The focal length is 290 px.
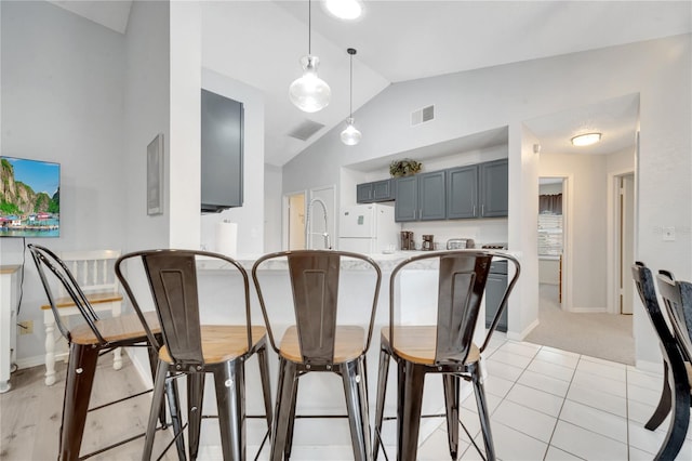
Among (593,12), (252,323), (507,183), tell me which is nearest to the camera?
(252,323)

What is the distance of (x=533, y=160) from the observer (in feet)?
11.8

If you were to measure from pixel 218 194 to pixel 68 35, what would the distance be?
246 centimetres

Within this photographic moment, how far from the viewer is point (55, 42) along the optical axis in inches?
107

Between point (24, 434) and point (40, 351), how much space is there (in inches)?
50.6

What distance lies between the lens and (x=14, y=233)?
2498 millimetres

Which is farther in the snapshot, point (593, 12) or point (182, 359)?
point (593, 12)

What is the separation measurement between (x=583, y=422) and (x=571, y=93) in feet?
9.48

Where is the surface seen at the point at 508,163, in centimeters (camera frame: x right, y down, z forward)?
(190, -78, 342)

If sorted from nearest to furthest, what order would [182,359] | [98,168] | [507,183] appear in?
1. [182,359]
2. [98,168]
3. [507,183]

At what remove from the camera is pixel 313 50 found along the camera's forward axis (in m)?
3.62

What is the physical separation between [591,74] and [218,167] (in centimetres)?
350

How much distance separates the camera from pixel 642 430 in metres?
1.75

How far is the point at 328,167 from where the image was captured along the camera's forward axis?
5.57 m

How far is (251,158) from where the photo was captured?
3.58 meters

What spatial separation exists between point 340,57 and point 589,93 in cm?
276

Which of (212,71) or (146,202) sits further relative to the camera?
(212,71)

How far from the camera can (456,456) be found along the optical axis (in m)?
1.44

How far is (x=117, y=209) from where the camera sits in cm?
305

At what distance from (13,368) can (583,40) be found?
5.73 metres

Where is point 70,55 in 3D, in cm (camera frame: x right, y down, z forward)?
(-264, -167, 280)

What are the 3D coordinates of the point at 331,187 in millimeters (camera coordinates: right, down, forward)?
(-274, -802, 5492)
